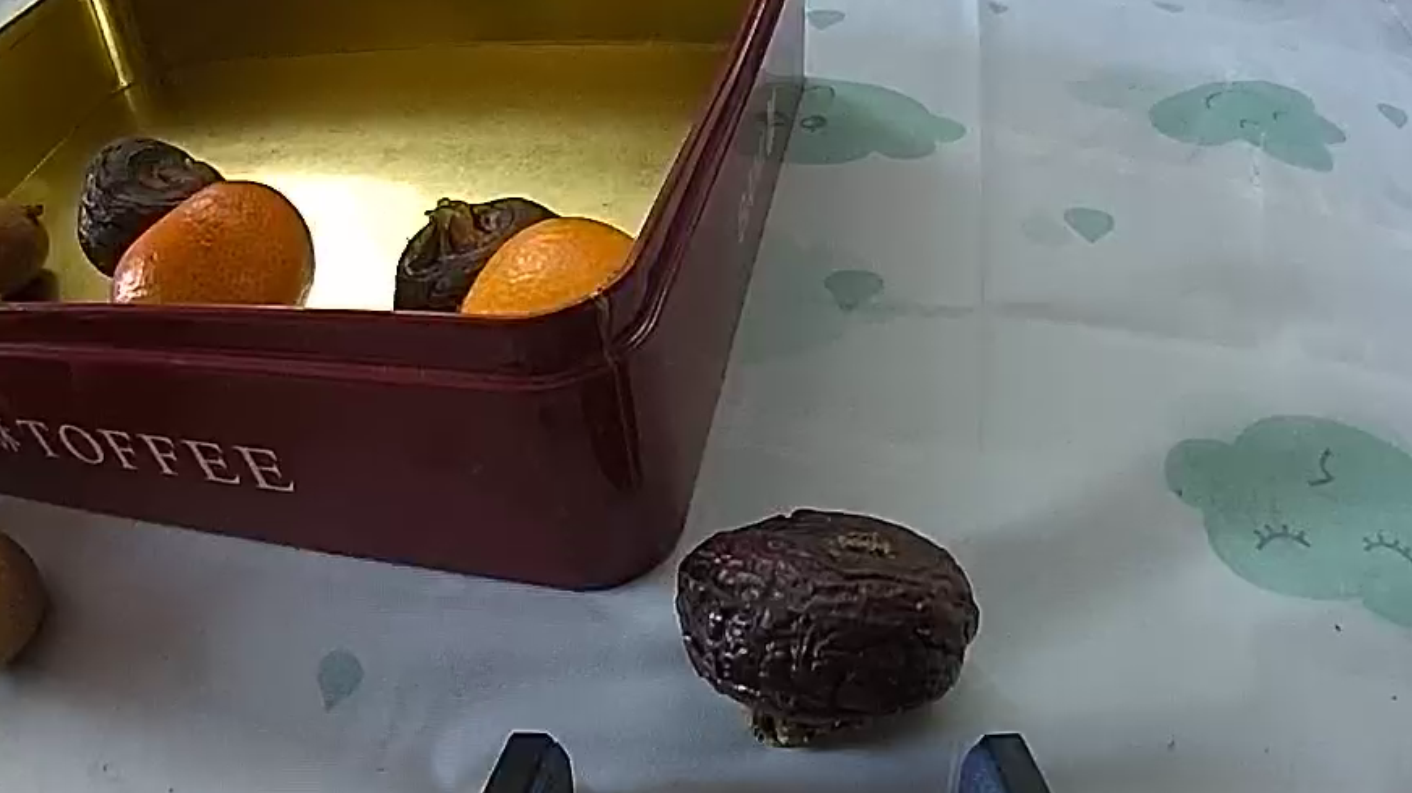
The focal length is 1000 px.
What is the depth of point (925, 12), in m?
0.276
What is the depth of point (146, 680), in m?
0.136
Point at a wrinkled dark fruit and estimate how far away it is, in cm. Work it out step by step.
Pixel: (825, 623)
Opposite edges: (691, 660), (966, 579)
Size in the image = √((966 - 691)² + (660 - 579)²) = 287 px
Actual size ≈ 3.5 cm
Depth = focal length · actual size / size in the image = 1000 · 3.5 / 287 = 12.2 cm
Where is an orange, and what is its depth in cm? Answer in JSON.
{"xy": [230, 243], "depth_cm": 15.3}
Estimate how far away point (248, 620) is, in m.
0.143
